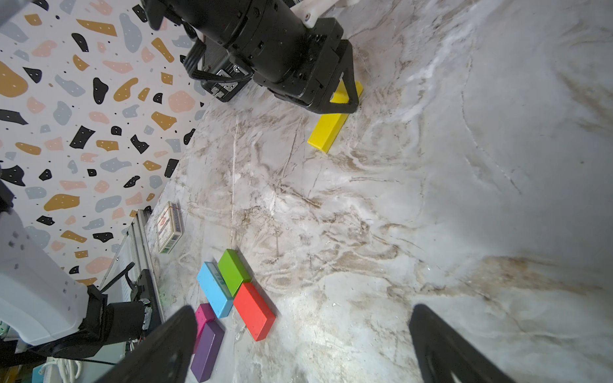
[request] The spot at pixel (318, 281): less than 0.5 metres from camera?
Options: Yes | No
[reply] Yes
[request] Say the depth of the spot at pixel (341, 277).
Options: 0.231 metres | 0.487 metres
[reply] 0.231 metres
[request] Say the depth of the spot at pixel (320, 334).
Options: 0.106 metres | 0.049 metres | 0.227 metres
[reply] 0.227 metres
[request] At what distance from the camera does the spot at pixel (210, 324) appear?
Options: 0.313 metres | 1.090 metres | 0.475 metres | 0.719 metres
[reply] 0.313 metres
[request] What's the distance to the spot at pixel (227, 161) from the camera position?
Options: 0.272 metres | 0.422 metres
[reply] 0.422 metres
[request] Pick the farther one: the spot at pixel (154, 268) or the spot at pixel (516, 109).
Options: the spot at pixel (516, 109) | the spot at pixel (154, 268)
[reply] the spot at pixel (154, 268)
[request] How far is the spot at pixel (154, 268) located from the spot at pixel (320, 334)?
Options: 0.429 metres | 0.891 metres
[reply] 0.429 metres
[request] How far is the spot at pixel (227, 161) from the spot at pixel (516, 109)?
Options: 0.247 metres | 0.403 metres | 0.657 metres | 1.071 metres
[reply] 0.403 metres
